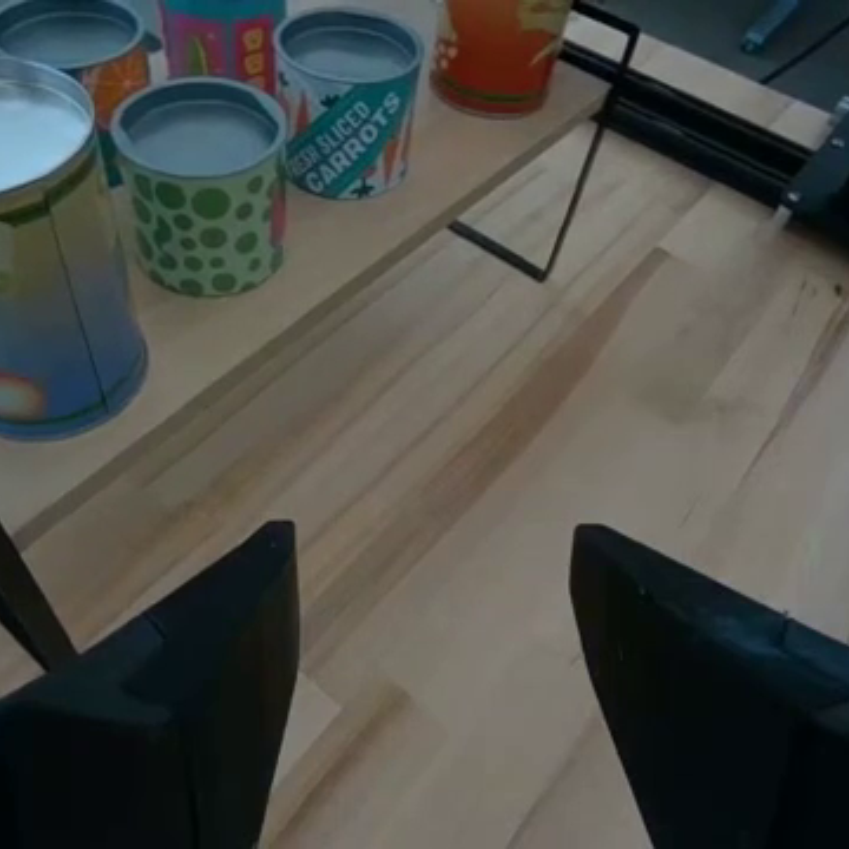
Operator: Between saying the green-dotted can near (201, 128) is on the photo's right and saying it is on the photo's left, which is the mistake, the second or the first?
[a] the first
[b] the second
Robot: a
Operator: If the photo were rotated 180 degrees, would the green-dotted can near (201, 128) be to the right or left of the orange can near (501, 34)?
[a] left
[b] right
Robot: b
